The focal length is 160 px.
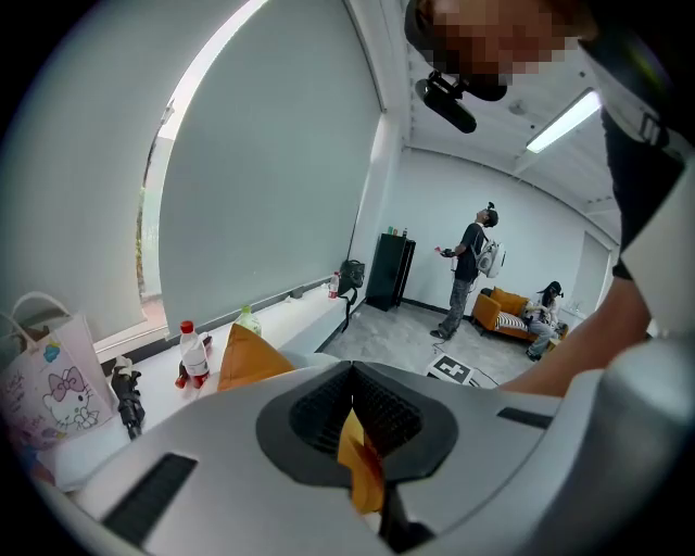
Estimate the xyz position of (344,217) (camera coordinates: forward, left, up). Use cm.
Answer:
(144.9, 5.4, 58.2)

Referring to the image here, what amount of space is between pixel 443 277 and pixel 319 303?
7.344 ft

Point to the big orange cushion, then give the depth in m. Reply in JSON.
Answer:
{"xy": [252, 358], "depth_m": 0.257}

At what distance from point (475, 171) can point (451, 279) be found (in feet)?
6.22

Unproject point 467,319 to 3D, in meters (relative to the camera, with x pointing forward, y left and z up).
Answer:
(2.460, -2.024, -0.676)

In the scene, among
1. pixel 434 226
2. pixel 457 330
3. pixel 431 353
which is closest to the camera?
pixel 431 353

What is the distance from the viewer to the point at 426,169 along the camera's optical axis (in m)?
2.27

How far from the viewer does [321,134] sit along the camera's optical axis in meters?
0.75

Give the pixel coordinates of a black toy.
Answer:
(128, 396)

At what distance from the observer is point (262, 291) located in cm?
72.0

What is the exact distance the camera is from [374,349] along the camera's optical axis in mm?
1330

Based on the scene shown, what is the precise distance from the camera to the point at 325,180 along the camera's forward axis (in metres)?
0.96

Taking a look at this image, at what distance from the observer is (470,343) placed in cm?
170.5

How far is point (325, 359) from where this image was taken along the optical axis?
0.66 meters

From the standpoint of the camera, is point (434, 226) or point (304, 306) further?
point (434, 226)

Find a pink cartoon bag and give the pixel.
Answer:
(54, 391)

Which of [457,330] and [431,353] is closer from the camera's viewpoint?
[431,353]

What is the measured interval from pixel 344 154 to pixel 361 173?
0.46 meters

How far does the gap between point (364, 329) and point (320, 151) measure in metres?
1.52

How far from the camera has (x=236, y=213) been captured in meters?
0.49
